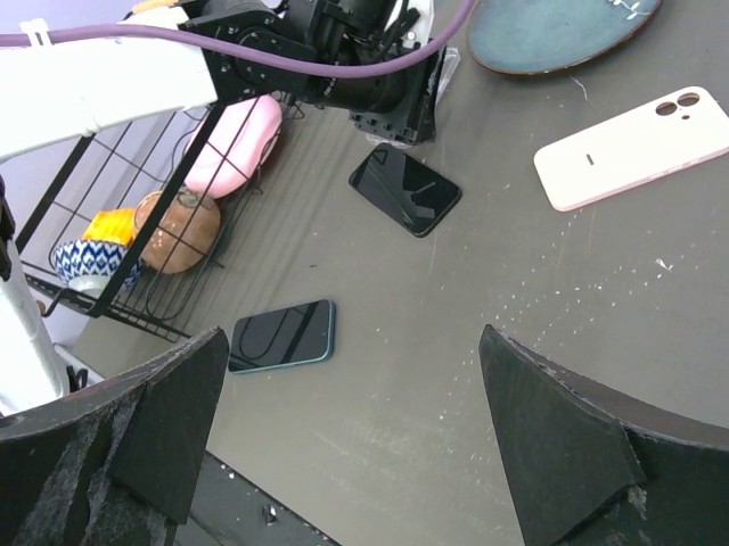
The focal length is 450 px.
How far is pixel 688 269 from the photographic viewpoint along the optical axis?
0.344 metres

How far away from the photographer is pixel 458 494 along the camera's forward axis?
358 millimetres

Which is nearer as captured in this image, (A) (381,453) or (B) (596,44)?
(A) (381,453)

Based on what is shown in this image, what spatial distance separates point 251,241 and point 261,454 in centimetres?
28.5

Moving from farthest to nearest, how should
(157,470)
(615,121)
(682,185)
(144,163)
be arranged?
1. (144,163)
2. (615,121)
3. (682,185)
4. (157,470)

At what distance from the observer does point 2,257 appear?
330mm

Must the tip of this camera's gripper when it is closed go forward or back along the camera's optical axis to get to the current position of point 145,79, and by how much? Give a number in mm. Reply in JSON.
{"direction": "forward", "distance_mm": 143}

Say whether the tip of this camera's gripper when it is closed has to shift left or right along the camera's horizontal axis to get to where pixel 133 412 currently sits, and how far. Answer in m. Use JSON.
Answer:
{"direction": "left", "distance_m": 0.042}

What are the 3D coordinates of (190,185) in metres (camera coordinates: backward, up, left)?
(-0.658, 0.135, 0.257)

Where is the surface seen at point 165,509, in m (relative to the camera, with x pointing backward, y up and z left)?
(-0.102, -0.054, 0.046)

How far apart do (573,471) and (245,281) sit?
0.545 meters

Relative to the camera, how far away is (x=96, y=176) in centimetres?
76.5

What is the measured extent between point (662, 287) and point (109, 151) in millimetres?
832

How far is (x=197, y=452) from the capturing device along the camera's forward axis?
122mm

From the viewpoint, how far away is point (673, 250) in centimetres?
35.5

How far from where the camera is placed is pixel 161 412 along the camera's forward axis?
0.099 metres

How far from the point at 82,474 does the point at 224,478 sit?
453 mm

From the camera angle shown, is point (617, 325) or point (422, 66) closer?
point (617, 325)

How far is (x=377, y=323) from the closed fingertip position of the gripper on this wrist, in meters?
0.316

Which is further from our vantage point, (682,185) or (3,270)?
(682,185)

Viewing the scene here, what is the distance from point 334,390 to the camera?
1.493ft

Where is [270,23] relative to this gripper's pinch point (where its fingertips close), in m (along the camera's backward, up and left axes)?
(-0.149, 0.191, 0.060)

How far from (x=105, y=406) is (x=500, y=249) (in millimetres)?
395

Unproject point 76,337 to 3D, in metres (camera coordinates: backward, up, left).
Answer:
(-0.770, -0.105, 0.501)

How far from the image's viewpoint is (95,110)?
29.1cm

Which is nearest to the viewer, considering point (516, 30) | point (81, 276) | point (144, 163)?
point (516, 30)

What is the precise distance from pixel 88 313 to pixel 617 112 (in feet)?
1.859
